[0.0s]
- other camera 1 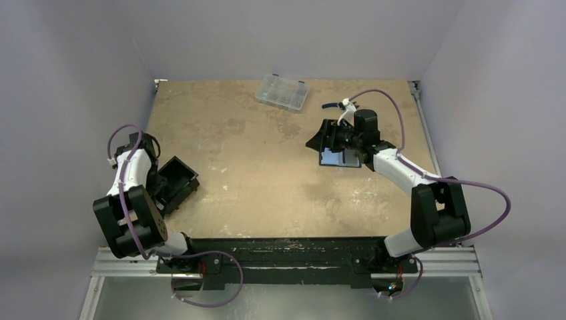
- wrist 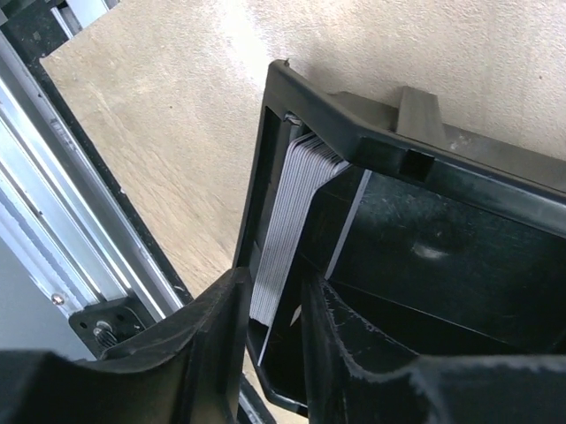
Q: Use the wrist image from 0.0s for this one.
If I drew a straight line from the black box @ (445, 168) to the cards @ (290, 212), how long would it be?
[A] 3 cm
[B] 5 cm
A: B
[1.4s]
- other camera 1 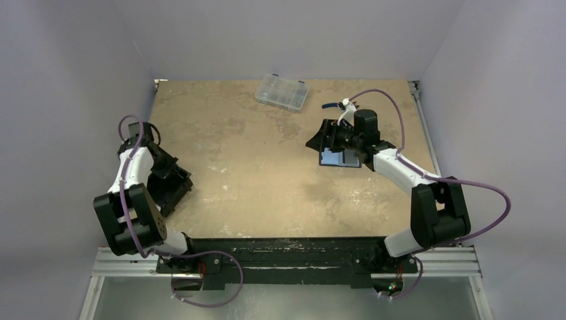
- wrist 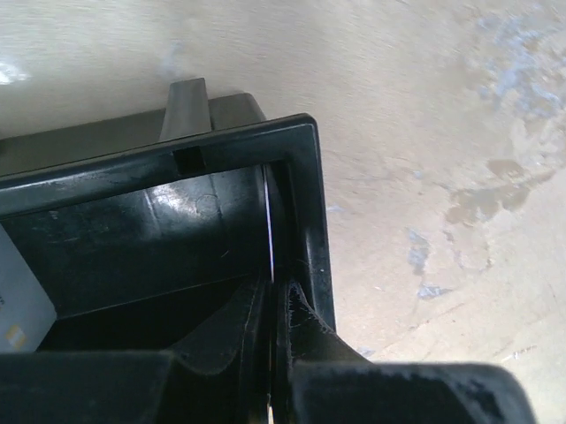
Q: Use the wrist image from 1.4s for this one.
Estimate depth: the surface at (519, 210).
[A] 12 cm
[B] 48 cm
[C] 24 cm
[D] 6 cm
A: C
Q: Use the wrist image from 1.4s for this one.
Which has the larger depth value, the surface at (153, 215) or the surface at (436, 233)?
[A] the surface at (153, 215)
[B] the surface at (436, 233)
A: B
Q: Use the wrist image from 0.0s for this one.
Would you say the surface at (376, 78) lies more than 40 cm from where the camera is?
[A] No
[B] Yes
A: A
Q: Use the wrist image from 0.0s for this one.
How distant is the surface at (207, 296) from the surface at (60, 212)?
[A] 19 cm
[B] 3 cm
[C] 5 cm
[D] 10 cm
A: A
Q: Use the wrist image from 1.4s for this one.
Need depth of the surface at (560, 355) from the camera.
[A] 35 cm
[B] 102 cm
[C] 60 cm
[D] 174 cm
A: A
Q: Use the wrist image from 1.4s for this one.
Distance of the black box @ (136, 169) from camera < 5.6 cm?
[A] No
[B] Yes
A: A
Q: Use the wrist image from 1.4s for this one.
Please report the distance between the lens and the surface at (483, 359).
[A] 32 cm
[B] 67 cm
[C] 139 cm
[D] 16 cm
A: A
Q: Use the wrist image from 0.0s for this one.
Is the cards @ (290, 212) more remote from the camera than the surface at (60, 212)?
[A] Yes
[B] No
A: B
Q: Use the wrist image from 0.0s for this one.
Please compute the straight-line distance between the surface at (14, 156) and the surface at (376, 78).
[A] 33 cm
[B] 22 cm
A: B
